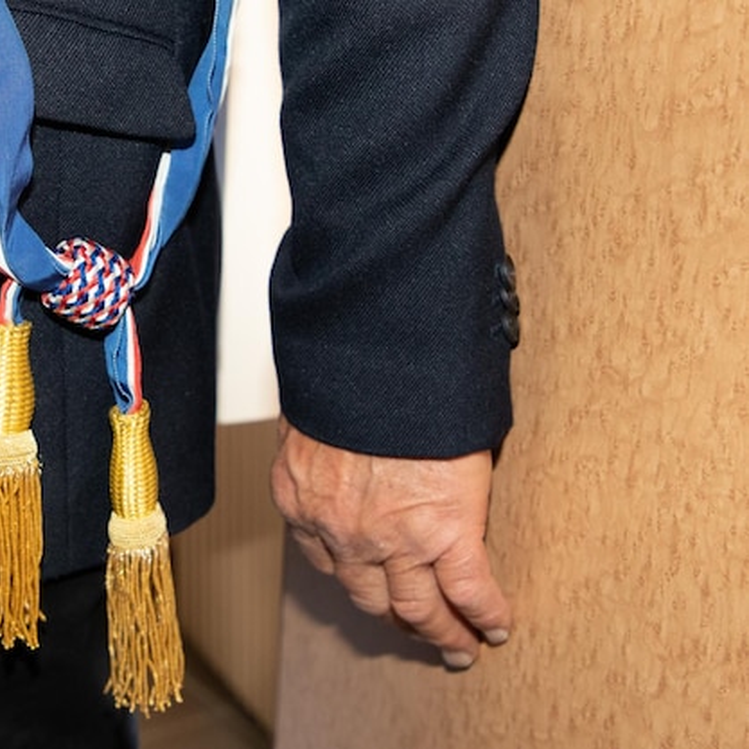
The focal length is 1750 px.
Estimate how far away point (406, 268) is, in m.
0.80
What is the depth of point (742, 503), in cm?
75.4
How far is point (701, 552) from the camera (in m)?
0.78
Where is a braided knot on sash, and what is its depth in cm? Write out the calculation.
Position in the image: (92, 286)
Edge pixels: (87, 239), (94, 329)
Apparent size = sqrt((94 - 87)^2 + (329 - 239)^2) = 90 px
Actual size: about 4.1 cm
Distance from the camera = focal length * actual size / apparent size = 1750 * 4.1 / 90 = 79.7 cm
